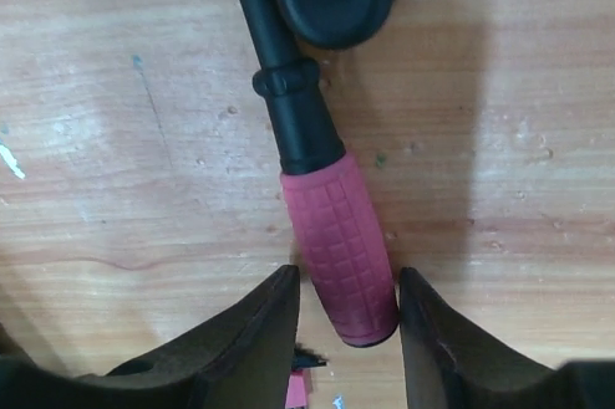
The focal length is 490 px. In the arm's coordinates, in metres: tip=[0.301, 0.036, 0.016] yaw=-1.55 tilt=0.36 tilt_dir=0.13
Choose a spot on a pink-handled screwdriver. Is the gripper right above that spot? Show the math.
Pink-handled screwdriver: pixel (331, 213)
Going straight down, the gripper lands at: (347, 279)
Gap right in the image ≈ -0.002 m
Gap up in the image ≈ 0.031 m
Image right, in the arm's axes = (cos(yaw), sin(yaw)) = (cos(-1.55), sin(-1.55)) = (0.021, -1.000)
Image up, in the arm's axes = (-sin(yaw), cos(yaw)) = (1.000, 0.021)
Move = gap right · image right + gap up · image up = -0.002 · (0.021, -1.000) + 0.031 · (1.000, 0.021) = (0.031, 0.003) m
Goal = tip + move = (0.301, 0.036) + (0.031, 0.003) = (0.332, 0.039) m
Length of the move = √(0.031² + 0.003²) = 0.031 m
Lined up (within 0.02 m)? 0.031 ≥ 0.02, so no
